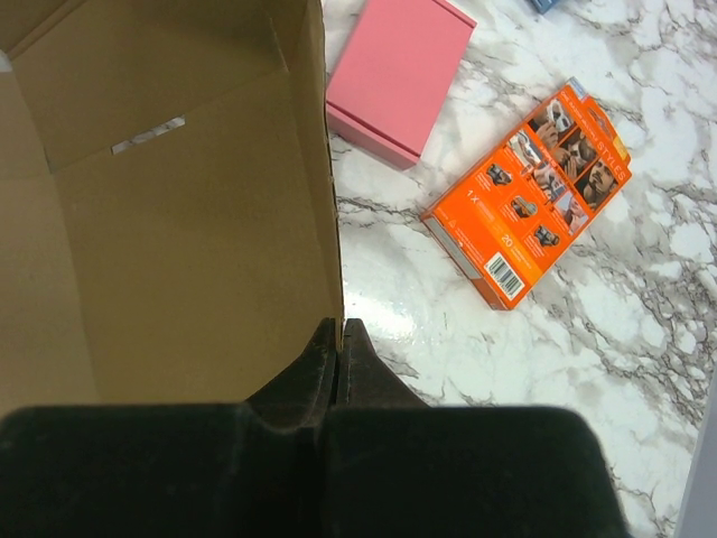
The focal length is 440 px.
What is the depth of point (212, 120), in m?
0.18
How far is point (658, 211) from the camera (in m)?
0.42
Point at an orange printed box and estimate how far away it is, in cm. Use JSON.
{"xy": [513, 213], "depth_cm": 34.0}
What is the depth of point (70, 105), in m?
0.22
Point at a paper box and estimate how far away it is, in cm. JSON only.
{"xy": [397, 67], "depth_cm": 31.9}
